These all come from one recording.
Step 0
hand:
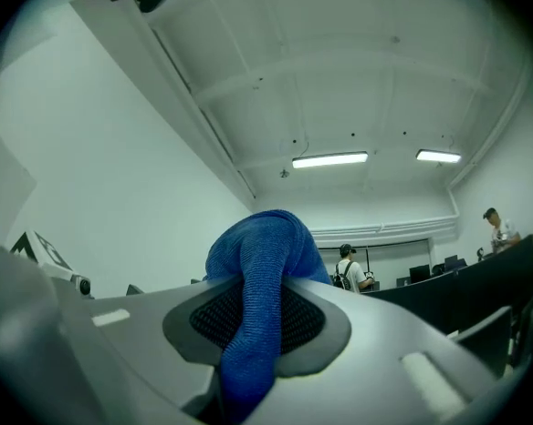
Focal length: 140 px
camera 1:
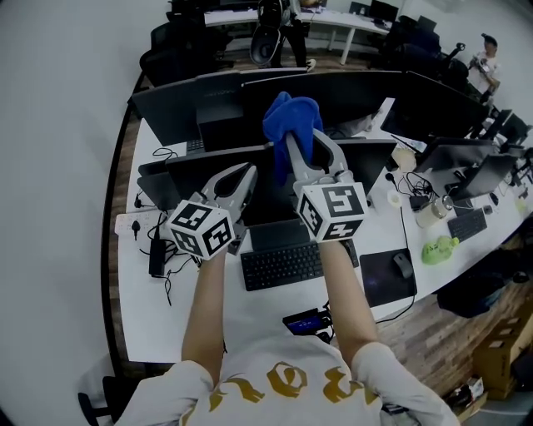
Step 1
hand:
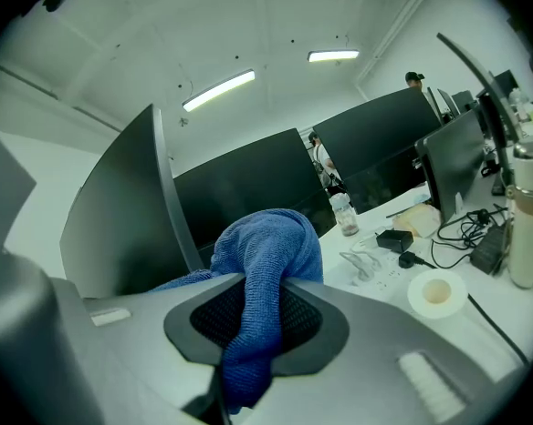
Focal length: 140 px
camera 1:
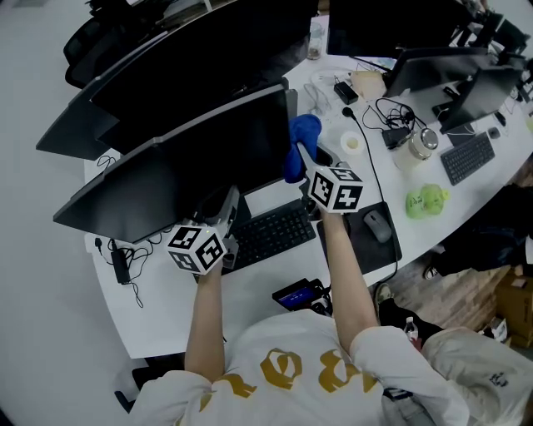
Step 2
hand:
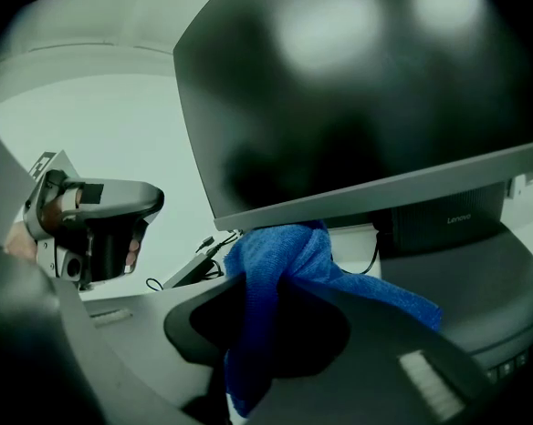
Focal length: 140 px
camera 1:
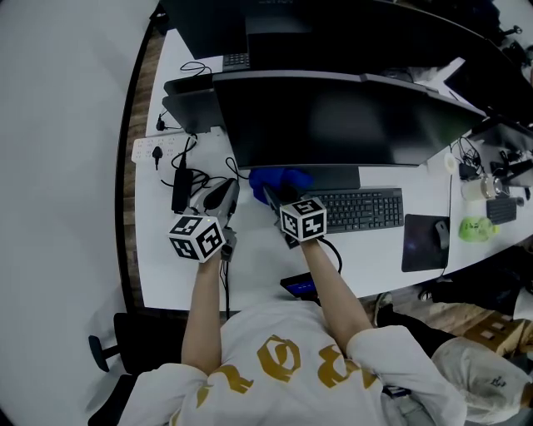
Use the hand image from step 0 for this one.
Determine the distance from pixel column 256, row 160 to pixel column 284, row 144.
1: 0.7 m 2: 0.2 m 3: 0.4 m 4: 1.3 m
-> 1
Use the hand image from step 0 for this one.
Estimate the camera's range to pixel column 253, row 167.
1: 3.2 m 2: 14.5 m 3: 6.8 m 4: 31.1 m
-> 1
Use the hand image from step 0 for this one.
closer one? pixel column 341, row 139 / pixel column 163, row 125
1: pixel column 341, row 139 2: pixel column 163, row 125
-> 2
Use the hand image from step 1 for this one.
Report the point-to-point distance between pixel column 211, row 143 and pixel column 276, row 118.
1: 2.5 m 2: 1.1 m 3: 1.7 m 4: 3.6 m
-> 3
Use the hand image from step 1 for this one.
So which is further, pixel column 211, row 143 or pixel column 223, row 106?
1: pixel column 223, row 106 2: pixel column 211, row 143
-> 2
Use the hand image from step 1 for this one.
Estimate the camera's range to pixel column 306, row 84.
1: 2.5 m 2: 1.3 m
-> 1
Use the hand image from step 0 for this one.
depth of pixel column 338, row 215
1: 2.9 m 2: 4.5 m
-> 1
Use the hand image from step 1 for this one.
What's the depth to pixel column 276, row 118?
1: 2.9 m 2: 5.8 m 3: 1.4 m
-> 1
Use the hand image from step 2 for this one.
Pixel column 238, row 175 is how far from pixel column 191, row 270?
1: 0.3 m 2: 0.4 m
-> 1
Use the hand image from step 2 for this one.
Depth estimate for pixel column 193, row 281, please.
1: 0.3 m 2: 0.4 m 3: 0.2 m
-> 1
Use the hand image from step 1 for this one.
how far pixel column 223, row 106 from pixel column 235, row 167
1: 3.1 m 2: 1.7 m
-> 1
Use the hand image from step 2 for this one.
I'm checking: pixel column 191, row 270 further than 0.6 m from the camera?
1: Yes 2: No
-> 2
